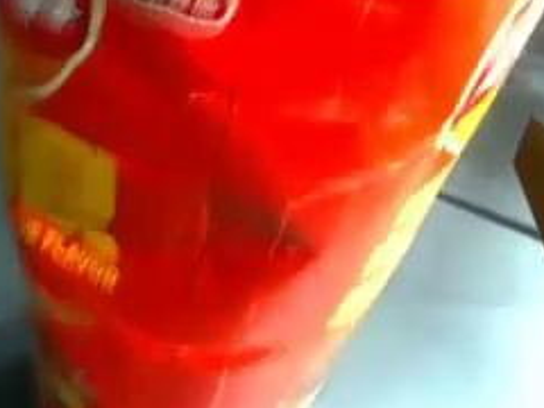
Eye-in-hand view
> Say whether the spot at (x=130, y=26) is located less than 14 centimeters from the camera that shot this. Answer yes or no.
Yes.
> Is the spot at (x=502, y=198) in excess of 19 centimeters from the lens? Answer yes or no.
Yes.
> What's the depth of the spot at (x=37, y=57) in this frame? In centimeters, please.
7.8
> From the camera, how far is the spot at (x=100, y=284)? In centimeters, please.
10.4
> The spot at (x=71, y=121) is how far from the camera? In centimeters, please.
8.2
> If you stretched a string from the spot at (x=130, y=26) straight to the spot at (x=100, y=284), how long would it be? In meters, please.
0.046
